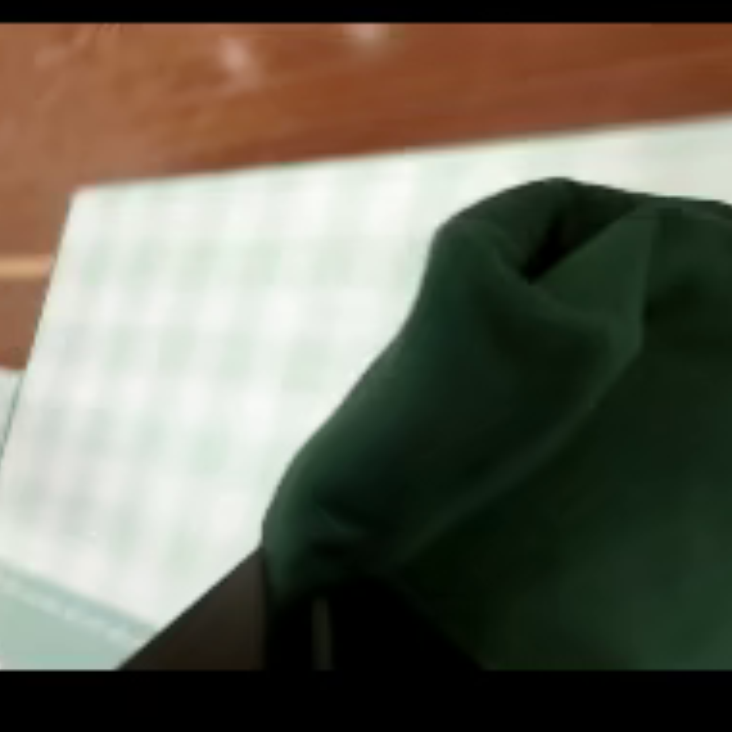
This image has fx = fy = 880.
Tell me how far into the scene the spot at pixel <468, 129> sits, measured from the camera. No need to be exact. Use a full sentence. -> The camera sees the spot at pixel <468, 129> at a depth of 61 cm.
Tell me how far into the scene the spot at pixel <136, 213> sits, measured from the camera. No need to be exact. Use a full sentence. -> The camera sees the spot at pixel <136, 213> at a depth of 80 cm.
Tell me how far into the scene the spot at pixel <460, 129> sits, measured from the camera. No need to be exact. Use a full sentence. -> The camera sees the spot at pixel <460, 129> at a depth of 61 cm.
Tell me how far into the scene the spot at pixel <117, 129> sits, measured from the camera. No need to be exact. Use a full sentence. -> The camera sees the spot at pixel <117, 129> at a depth of 87 cm.
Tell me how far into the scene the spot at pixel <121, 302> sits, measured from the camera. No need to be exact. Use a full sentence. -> The camera sees the spot at pixel <121, 302> at a depth of 78 cm.
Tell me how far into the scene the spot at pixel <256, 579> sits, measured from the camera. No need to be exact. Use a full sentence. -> The camera sees the spot at pixel <256, 579> at a depth of 16 cm.
